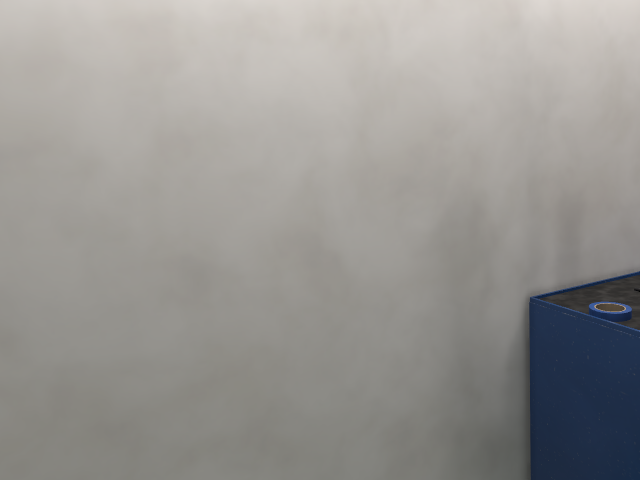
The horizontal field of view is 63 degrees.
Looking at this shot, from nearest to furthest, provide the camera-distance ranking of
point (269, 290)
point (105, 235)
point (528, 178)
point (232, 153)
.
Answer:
point (105, 235) → point (232, 153) → point (269, 290) → point (528, 178)

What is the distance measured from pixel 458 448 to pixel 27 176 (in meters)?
1.498

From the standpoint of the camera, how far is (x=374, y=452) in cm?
158.9

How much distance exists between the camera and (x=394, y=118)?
146.2cm

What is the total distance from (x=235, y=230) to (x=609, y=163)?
1343mm

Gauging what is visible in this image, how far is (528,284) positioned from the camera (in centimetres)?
174.1

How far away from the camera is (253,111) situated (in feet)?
4.282

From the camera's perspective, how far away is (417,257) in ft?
5.100

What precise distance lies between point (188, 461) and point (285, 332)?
418 millimetres

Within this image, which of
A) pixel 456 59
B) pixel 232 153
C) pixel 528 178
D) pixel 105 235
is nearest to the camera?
pixel 105 235

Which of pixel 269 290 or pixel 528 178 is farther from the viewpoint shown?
pixel 528 178

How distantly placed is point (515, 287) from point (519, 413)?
45.7cm

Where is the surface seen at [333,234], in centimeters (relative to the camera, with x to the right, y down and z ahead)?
(3.7, -1.5, 143.7)

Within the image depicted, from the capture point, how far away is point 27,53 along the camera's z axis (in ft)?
3.617

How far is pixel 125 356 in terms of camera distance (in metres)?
1.265

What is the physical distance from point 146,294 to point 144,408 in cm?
29.2

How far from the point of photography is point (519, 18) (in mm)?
1581

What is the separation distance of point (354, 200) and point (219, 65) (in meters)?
0.500

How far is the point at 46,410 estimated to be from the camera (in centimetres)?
121.2

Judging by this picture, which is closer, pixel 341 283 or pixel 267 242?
pixel 267 242

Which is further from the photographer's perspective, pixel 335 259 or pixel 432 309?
pixel 432 309

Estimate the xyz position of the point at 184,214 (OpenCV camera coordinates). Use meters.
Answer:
(-0.333, -0.063, 1.274)

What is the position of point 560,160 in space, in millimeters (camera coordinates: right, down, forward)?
(800, -264, 1722)
